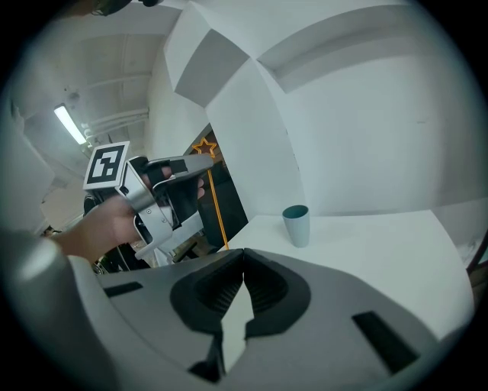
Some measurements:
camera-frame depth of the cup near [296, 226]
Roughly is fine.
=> Around 30 centimeters.
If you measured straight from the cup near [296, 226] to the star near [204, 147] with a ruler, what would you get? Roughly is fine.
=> Roughly 30 centimeters in a straight line.
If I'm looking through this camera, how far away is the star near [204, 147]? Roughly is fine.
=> Maybe 20 centimeters.
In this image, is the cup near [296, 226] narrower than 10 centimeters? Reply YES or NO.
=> YES
